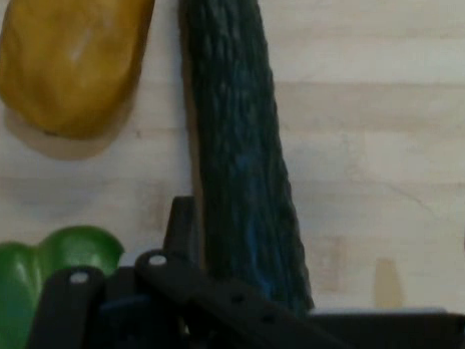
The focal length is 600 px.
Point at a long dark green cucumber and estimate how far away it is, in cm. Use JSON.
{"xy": [252, 231], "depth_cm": 22.5}
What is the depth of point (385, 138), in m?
0.278
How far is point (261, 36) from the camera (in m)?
0.266
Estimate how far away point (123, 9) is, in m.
0.254
